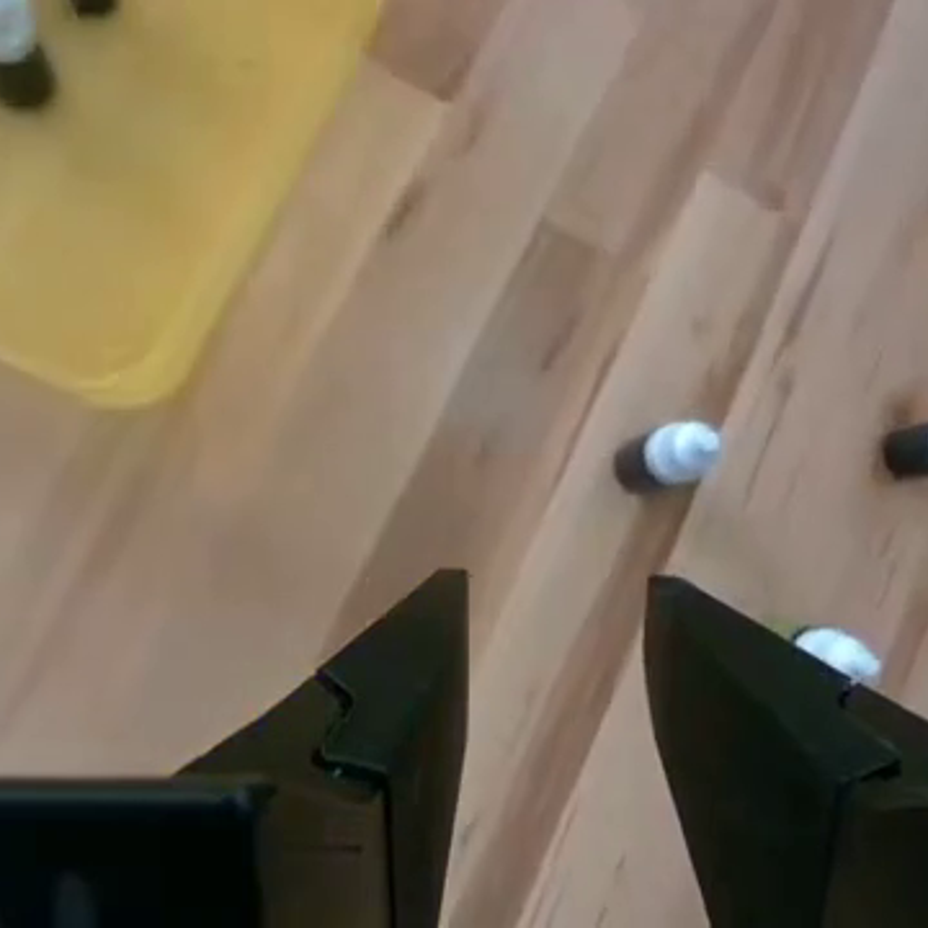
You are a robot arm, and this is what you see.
Relative to the gripper, where exactly is the small dark white-capped dropper bottle at (6, 63): left/right, above/below, ahead/behind? No need to be exact.
Answer: Left 6 inches, then up 3 inches, then forward 6 inches
The white cap at (681, 447): left or right of the hand?
Answer: Right
What distance separates the white cap at (681, 447) from the camera? No need to be exact.
Answer: 9 inches
